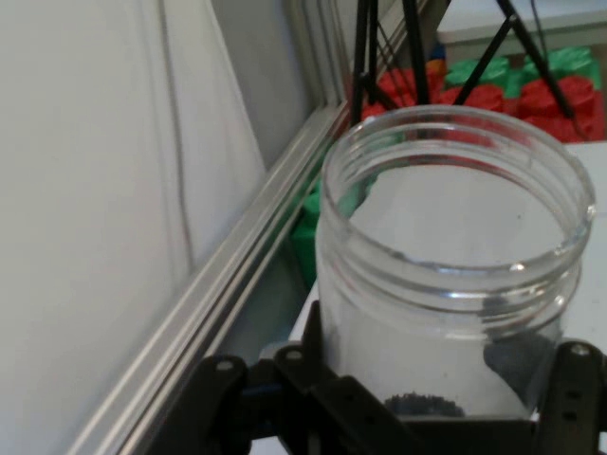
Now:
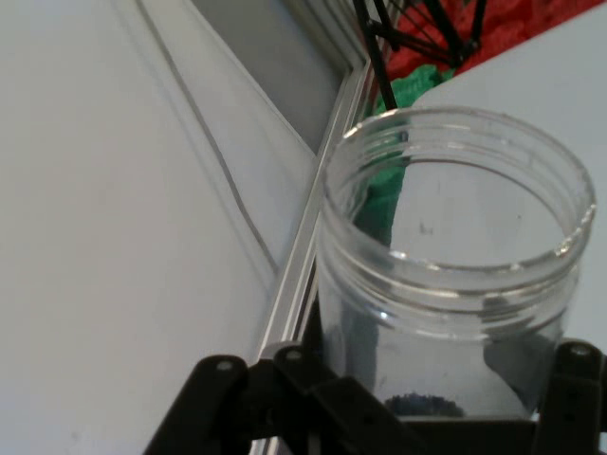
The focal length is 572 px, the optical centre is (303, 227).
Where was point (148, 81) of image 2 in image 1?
[136, 42]
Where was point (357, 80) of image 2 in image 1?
[328, 115]
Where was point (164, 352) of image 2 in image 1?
[54, 316]
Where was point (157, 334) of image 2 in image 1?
[54, 296]
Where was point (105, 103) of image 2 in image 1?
[87, 48]
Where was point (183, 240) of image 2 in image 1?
[114, 210]
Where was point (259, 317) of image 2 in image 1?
[159, 310]
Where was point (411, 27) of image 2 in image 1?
[392, 87]
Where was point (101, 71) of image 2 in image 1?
[95, 15]
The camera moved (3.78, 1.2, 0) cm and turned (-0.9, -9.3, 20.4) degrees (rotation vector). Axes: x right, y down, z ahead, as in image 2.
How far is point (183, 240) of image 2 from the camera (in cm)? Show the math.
Match in image 1: (114, 210)
Lens distortion: small
Without the rotation = (114, 210) rotated by (0.9, 9.3, -20.4) degrees = (215, 250)
Disparity in x = 215 − 183 = 32 px
Pixels from centre = 215 − 303 = -88 px
Depth = (focal length × move right − pixels from centre × move ahead) ÷ disparity = (572 × 3.78 − (-88) × 0) ÷ 32 = (2162.16 − 0) ÷ 32 = 2162.16 ÷ 32 = 67.6 cm
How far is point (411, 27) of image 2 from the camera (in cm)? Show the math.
Match in image 1: (392, 87)
Lens distortion: small
Without the rotation = (392, 87) rotated by (0.9, 9.3, -20.4) degrees = (430, 33)
Disparity in x = 430 − 411 = 19 px
Pixels from centre = 430 − 303 = 127 px
Depth = (focal length × move right − pixels from centre × move ahead) ÷ disparity = (572 × 3.78 − 127 × 0) ÷ 19 = (2162.16 − 0) ÷ 19 = 2162.16 ÷ 19 = 113.8 cm
